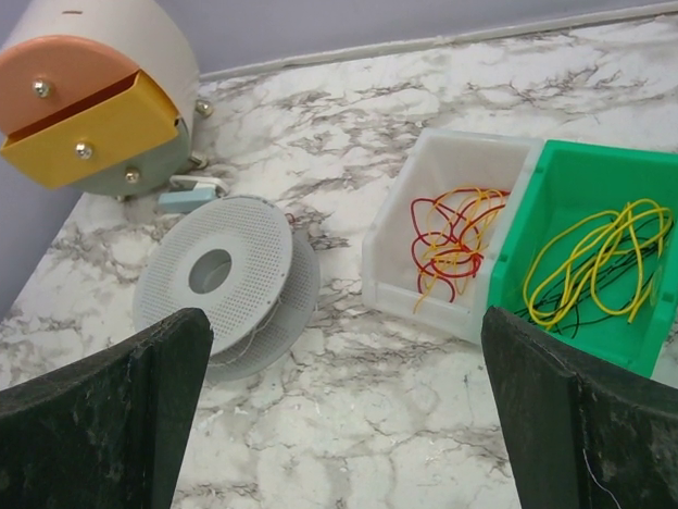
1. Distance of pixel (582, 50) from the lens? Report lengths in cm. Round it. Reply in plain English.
The depth of pixel (582, 50) is 54 cm.
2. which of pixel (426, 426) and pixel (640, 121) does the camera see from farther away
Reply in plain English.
Between pixel (640, 121) and pixel (426, 426), the one that lies farther from the camera is pixel (640, 121).
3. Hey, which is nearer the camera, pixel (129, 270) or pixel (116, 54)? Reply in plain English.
From the camera's viewpoint, the closer of pixel (129, 270) and pixel (116, 54) is pixel (116, 54).
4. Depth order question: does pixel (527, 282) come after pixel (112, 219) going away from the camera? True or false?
False
